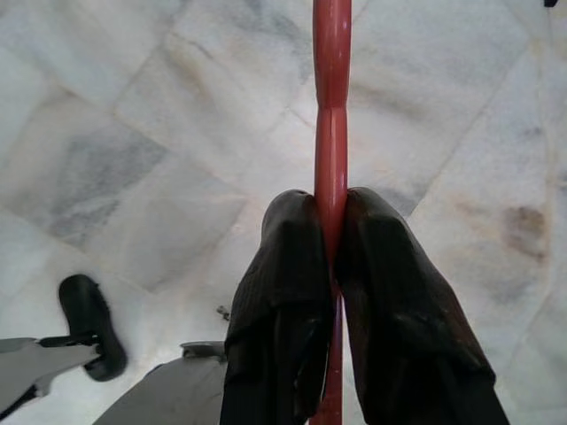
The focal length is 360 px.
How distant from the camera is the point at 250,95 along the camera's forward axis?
70.2 centimetres

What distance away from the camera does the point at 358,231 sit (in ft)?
0.24

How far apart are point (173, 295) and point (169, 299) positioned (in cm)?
1.0

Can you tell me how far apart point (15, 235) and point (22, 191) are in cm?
8.2

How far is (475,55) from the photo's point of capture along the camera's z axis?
74.6 centimetres

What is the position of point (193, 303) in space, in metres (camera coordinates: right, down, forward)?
(-0.171, 0.175, 0.657)

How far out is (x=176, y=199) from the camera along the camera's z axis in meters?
0.67

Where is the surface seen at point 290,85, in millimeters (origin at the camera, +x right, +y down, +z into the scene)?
(7, -241, 709)

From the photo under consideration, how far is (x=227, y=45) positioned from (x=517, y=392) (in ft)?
2.94

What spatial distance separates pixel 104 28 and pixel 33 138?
25.3 centimetres

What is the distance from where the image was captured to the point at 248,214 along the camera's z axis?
2.223ft

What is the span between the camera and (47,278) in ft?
2.12

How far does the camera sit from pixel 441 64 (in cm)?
73.9

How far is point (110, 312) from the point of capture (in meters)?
0.65

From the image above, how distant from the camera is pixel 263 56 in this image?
2.332 ft

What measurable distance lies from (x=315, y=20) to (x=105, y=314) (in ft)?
2.26

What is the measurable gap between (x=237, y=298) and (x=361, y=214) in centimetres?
3.1

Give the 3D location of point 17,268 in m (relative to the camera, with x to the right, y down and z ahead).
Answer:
(-0.490, 0.111, 0.646)
